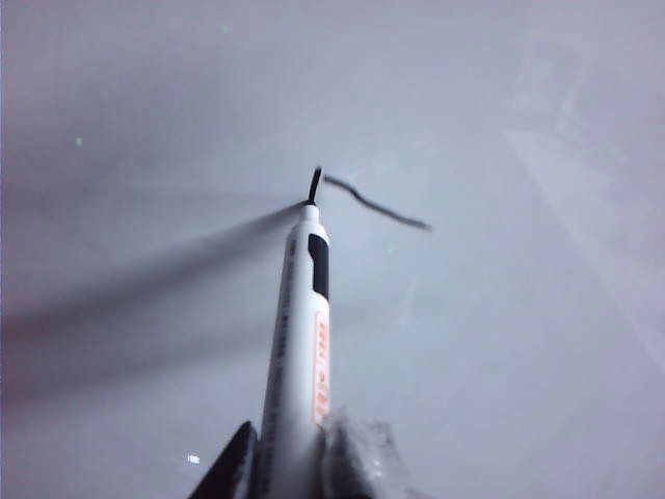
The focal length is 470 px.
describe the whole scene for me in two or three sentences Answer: a gripper at the bottom of the view is holding a white marker with a black patch and some reddish print on its side. its tip points toward a pale, glossy surface with a short dark wavy line on it. soft shadows stretch off to the left.
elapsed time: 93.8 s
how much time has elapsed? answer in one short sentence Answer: 93.8 seconds have elapsed.
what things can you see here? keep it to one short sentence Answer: a gripper holding a white marker, a dark wavy line and a pale, smooth surface.
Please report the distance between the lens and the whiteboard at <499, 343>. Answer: The whiteboard at <499, 343> sits about 195 mm away.
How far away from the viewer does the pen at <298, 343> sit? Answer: The pen at <298, 343> sits about 103 mm away.
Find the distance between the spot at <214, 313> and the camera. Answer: Around 217 mm.
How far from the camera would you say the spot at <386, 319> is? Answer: Estimated at 200 mm.
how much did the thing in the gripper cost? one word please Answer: unknown
